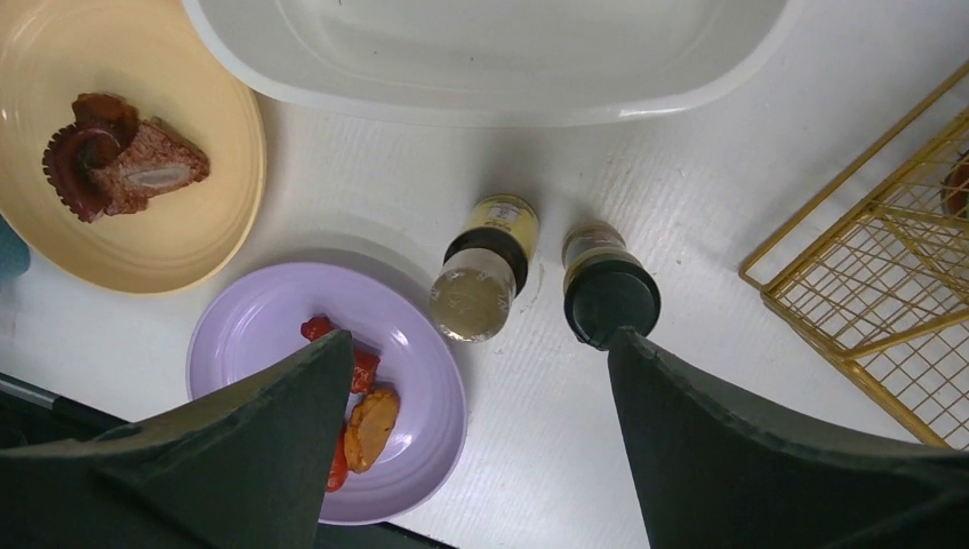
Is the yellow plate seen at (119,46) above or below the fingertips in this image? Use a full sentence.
The yellow plate seen at (119,46) appears above the fingertips in the image.

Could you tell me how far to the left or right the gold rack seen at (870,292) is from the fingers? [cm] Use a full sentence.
The left-right offset of the gold rack seen at (870,292) with respect to the end effector is 23.6 cm to the right.

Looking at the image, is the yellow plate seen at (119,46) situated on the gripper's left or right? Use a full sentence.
With the gripper as reference, the yellow plate seen at (119,46) sits to the left.

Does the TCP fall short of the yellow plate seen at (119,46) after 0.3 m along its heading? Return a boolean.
false

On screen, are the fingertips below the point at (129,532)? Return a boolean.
False.

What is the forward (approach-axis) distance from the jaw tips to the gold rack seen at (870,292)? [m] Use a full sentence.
In the gripper's forward direction, the gap from the tips to the gold rack seen at (870,292) measures 0.102 m.

